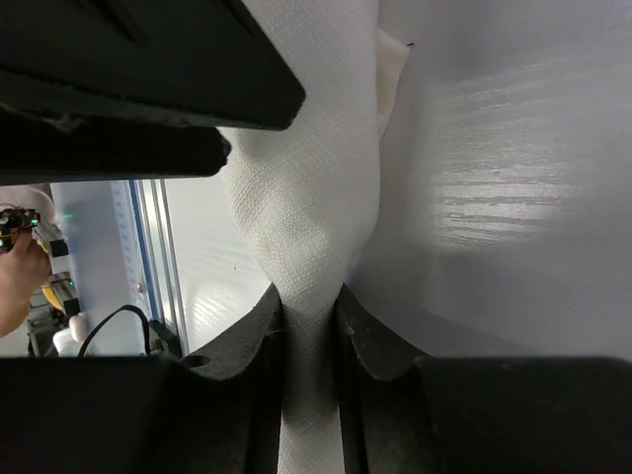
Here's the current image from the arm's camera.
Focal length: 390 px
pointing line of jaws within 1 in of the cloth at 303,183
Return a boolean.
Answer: False
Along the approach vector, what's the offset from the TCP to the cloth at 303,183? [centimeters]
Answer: 0.7 cm.
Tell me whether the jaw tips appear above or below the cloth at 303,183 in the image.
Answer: Below.
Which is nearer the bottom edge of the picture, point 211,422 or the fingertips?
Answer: Point 211,422.
